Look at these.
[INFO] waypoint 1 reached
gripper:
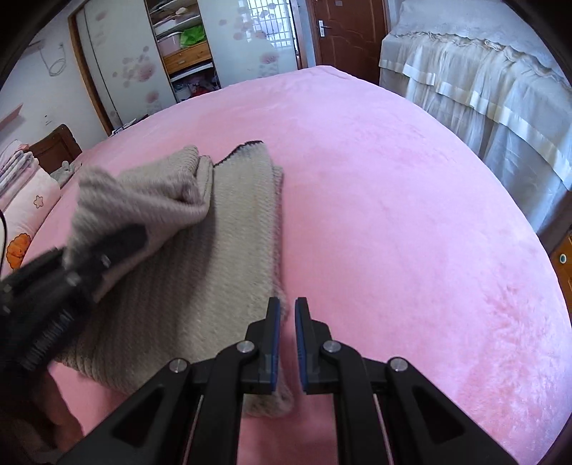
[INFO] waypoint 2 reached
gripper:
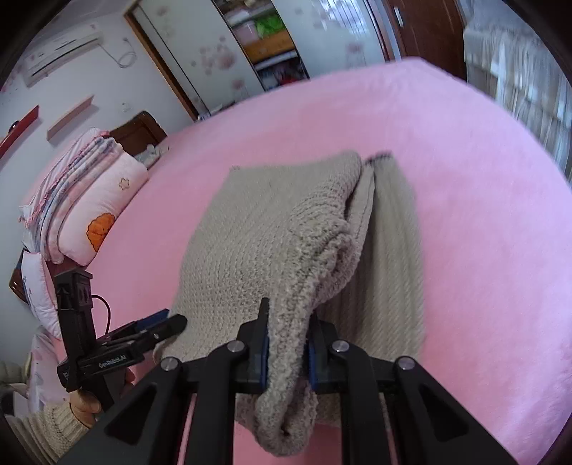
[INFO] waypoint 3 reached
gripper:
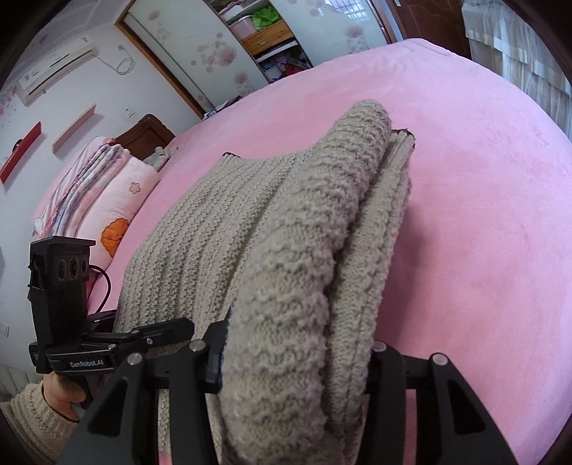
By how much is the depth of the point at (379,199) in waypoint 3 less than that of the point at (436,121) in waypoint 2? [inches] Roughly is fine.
8in
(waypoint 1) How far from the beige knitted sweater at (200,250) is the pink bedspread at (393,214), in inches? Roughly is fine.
7in
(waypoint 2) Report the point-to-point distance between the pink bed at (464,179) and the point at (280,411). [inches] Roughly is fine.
13in
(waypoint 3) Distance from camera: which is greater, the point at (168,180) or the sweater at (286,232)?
the point at (168,180)
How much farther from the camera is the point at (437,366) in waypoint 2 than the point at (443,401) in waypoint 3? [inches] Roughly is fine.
3in
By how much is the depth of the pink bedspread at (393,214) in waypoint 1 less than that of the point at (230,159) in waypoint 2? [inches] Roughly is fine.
14in
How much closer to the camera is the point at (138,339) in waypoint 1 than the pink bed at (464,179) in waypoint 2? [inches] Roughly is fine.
3in
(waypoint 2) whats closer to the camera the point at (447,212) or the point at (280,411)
the point at (280,411)
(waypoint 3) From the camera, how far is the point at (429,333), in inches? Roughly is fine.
5in
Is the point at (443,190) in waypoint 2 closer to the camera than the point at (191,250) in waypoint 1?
no
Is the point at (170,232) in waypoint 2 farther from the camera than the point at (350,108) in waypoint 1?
yes
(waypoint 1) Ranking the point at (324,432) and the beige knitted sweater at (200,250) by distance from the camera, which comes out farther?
the beige knitted sweater at (200,250)
